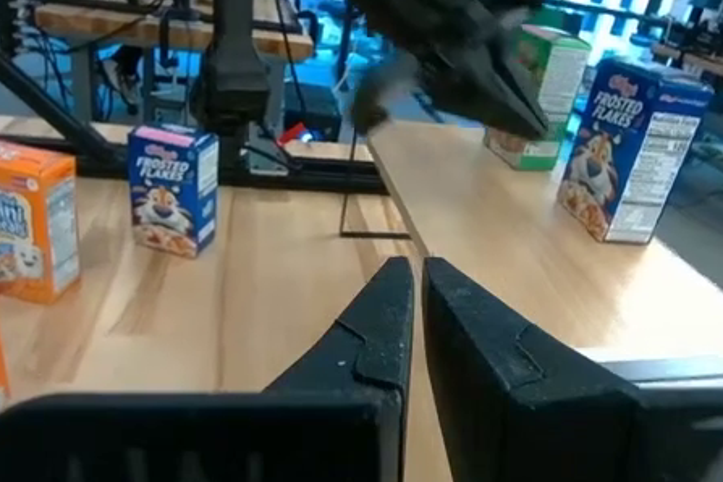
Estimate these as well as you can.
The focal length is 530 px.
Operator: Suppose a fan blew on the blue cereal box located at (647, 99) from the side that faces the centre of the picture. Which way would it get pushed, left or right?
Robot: right
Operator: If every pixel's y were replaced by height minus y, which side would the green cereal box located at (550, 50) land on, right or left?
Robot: right
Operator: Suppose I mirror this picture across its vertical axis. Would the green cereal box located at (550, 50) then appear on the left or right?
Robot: left
